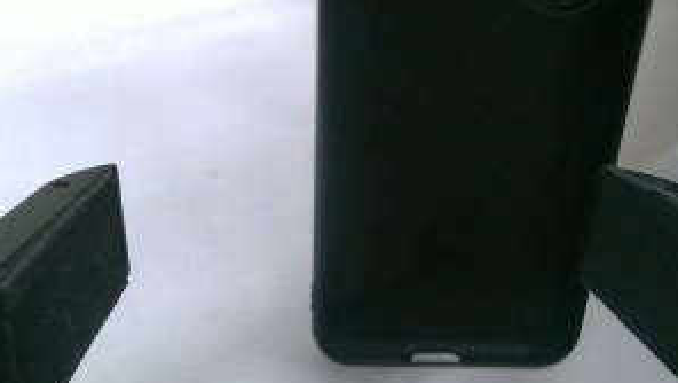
Between point [472, 299] and point [530, 76], which is nearer the lens?

Point [530, 76].

Tell me which of point [537, 221] and point [294, 131] sits nearer to the lens.

Point [537, 221].

Could you estimate how far the phone case at [456, 134] is from the camera?

About 12.8 centimetres.

Give me the range from the camera to point [484, 152].

About 13.0 centimetres.

